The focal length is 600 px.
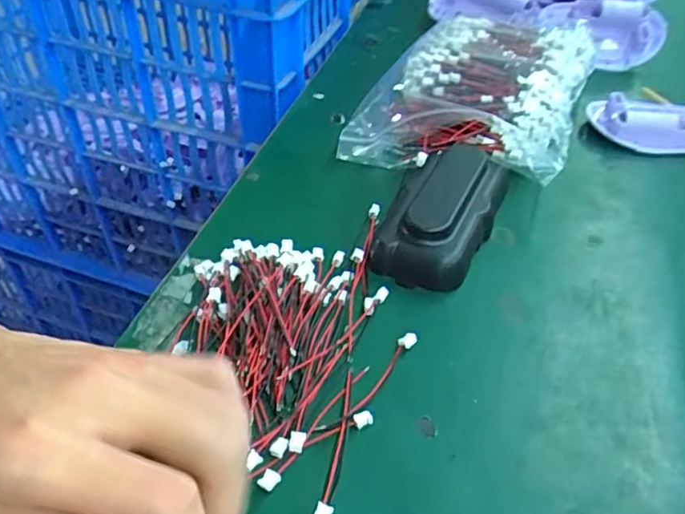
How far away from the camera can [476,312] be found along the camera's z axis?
0.292 meters

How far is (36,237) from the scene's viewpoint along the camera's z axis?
766mm

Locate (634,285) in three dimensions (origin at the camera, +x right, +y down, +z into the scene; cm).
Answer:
(14.8, 1.5, 30.1)

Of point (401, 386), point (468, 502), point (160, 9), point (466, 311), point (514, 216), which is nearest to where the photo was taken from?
point (468, 502)

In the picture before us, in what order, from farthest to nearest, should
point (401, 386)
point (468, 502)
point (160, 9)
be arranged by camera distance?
point (160, 9) → point (401, 386) → point (468, 502)

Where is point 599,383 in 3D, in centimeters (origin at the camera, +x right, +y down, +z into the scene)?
(11.3, 5.6, 26.3)

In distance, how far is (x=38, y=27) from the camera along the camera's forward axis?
1.707 feet

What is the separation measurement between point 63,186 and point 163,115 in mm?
202

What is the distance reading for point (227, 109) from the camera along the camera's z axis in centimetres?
51.7

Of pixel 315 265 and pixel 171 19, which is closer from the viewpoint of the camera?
pixel 315 265

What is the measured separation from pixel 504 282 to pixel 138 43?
365 mm

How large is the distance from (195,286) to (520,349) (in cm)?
16.1

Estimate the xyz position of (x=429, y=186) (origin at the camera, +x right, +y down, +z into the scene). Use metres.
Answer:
(0.048, -0.039, 0.329)

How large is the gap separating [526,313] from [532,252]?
4.8 centimetres

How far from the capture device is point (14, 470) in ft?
0.527

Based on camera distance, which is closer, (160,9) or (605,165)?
(605,165)

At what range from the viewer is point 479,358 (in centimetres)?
27.1

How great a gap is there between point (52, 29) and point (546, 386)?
0.494 m

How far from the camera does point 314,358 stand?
26.5 cm

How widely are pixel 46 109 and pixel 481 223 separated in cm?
47.1

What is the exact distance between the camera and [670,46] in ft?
2.216

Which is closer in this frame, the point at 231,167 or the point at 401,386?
the point at 401,386

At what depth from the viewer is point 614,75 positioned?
1.521 feet
